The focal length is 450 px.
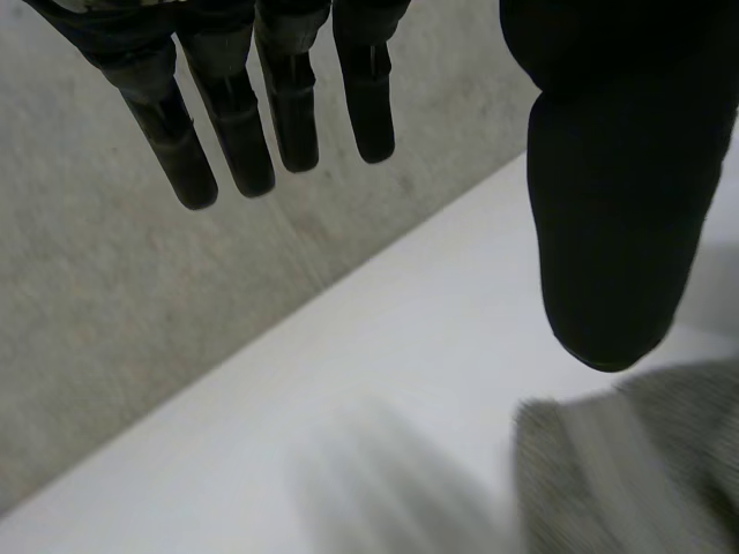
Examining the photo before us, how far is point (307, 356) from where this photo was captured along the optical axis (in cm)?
56.0

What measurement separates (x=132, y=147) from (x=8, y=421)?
383mm

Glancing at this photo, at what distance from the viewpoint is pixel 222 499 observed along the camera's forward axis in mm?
396

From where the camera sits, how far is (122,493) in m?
0.484

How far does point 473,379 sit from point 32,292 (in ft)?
1.779

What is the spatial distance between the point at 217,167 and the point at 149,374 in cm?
30.4

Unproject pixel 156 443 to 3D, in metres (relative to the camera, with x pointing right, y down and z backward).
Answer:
(-0.260, 0.198, -0.547)

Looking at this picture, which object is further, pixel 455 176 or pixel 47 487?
pixel 455 176

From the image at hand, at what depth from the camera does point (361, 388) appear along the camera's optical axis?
0.445m

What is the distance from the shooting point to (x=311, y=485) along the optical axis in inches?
14.17

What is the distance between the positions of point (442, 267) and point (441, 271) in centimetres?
1.5

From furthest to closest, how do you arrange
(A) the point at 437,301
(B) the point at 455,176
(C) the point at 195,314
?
(B) the point at 455,176 → (C) the point at 195,314 → (A) the point at 437,301

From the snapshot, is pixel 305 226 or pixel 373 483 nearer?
pixel 373 483

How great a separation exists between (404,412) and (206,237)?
40.1 centimetres

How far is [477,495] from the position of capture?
0.285 m

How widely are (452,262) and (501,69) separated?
426 mm

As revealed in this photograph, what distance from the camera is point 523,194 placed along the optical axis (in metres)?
0.687

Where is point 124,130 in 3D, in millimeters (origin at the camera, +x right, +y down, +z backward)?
(-314, -191, -573)

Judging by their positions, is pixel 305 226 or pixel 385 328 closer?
pixel 385 328

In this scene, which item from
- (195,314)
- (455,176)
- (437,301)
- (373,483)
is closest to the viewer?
(373,483)

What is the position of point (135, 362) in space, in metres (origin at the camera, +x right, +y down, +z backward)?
(-0.324, 0.113, -0.622)

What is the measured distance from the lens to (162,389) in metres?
0.642

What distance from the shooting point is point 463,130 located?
0.787 meters
